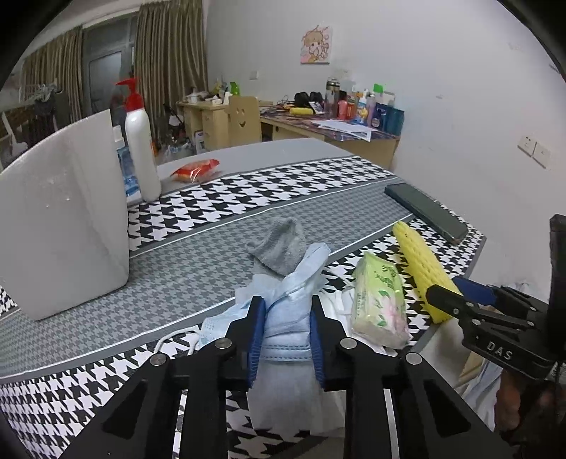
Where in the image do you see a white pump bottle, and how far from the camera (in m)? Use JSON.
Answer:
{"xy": [139, 148], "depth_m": 0.231}

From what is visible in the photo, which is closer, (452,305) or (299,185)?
(452,305)

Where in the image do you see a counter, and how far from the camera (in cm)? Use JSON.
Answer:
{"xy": [184, 282], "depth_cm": 18.7}

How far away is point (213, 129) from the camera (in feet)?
5.10

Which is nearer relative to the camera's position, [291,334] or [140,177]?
[291,334]

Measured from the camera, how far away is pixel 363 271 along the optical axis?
0.532 feet

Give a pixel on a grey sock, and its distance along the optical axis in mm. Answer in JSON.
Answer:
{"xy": [279, 247], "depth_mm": 209}

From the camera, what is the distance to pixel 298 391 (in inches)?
3.84

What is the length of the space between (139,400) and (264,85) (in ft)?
7.25

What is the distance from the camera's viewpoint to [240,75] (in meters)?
1.86

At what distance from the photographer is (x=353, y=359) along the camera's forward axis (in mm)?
64

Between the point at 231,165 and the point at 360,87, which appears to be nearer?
the point at 231,165

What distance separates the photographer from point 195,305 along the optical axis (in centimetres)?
17.0

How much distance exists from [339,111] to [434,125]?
0.51 meters

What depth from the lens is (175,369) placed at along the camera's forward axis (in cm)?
6.1

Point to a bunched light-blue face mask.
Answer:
(288, 310)

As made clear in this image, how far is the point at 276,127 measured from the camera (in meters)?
0.88

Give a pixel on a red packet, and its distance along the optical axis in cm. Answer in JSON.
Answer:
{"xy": [194, 169], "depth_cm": 32.8}

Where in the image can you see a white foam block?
[63,219]

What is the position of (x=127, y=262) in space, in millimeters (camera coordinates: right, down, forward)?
(-163, 17, 183)

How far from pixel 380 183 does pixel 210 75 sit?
138.95 inches

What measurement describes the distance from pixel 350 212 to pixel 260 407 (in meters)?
0.26

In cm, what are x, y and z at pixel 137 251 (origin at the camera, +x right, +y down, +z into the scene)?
(-17.0, 0.6, 21.1)
